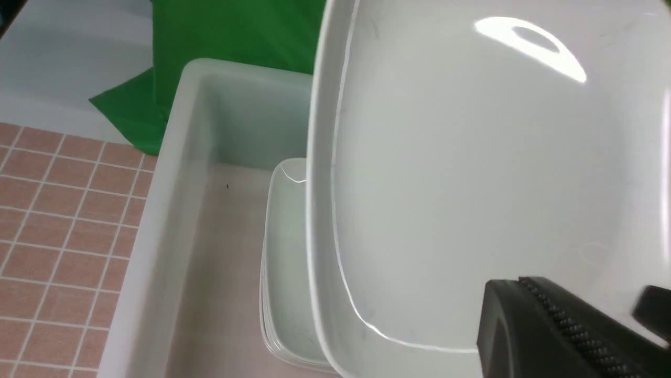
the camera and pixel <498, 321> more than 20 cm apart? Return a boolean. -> False
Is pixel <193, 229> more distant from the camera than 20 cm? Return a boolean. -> True
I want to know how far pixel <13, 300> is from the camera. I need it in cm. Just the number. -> 47.9
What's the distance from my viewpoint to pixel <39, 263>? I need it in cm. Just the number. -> 50.5
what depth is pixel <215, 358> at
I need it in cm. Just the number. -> 49.0
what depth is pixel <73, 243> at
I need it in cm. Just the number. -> 52.6
